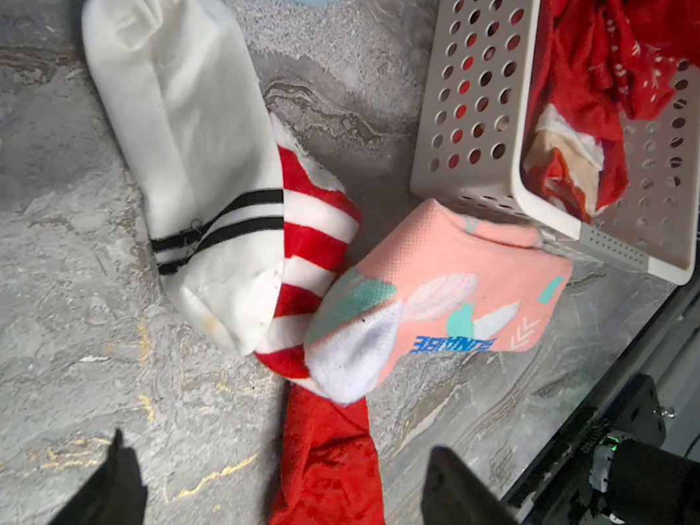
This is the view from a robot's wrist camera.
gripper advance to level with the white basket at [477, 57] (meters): 0.215
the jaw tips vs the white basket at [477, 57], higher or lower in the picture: lower
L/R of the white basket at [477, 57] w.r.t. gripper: right
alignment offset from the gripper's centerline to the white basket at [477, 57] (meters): right: 0.114, up: 0.054
